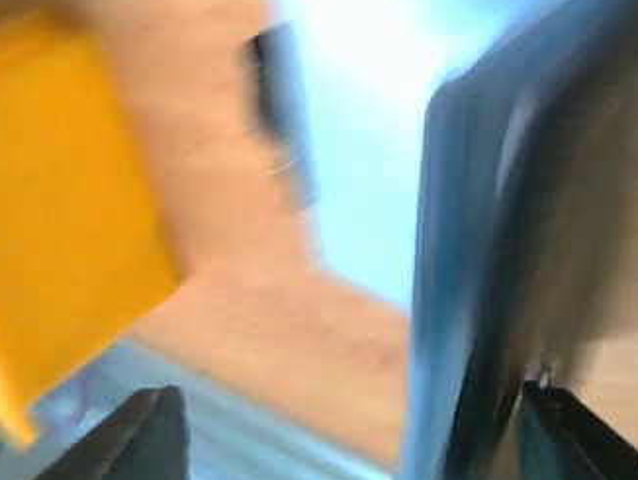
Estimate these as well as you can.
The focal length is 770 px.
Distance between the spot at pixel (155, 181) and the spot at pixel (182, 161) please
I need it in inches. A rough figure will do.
1 inch
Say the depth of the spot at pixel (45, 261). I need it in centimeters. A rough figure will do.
25 centimeters
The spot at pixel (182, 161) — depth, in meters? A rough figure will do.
0.26 meters
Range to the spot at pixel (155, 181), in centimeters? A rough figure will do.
27 centimeters
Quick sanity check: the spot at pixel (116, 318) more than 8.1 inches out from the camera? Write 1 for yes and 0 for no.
1
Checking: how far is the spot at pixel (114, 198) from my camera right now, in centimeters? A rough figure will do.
27 centimeters
